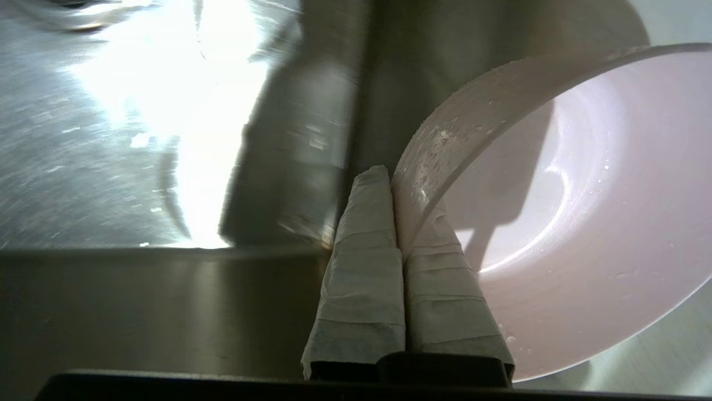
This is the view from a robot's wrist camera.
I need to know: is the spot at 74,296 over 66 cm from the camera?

No.

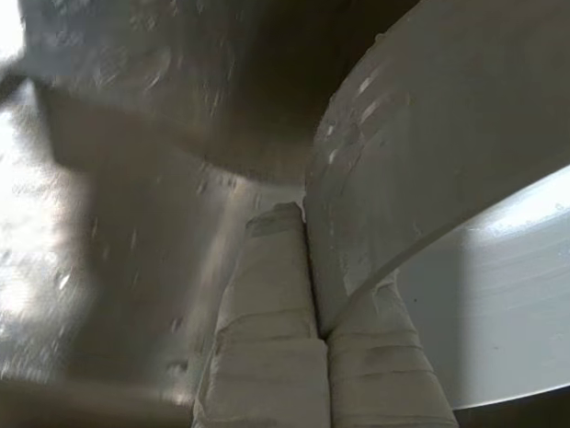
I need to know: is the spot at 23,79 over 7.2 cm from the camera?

Yes.

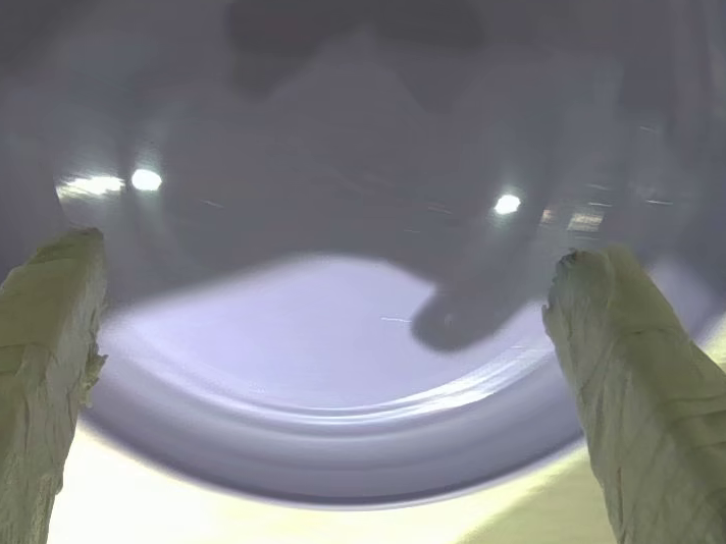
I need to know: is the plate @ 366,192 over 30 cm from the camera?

No.

